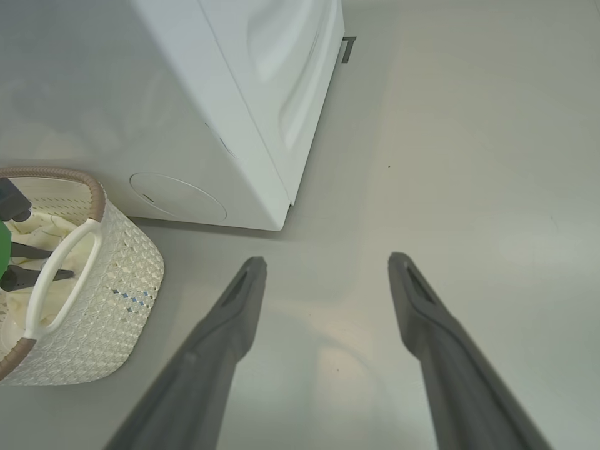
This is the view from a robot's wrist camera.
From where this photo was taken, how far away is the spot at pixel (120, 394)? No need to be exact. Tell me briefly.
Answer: Seen from the camera, the spot at pixel (120, 394) lies at a depth of 37 centimetres.
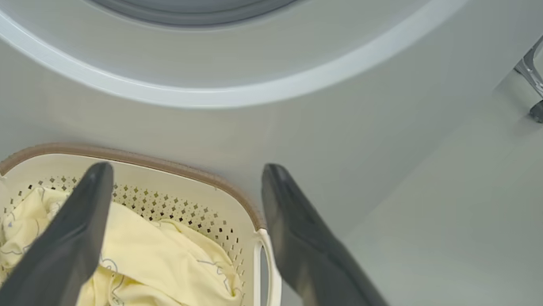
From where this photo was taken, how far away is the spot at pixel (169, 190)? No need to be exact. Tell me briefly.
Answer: Seen from the camera, the spot at pixel (169, 190) lies at a depth of 45 centimetres.
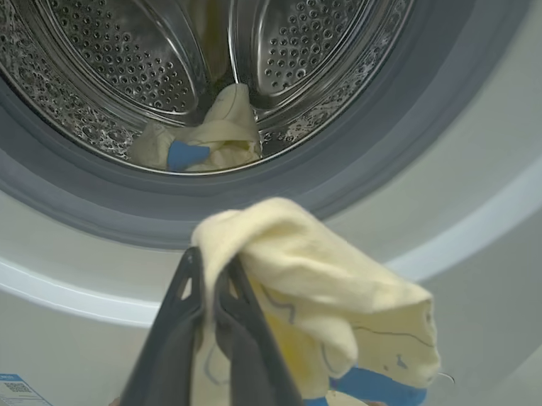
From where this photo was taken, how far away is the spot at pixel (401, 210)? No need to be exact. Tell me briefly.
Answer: Seen from the camera, the spot at pixel (401, 210) lies at a depth of 25 centimetres.
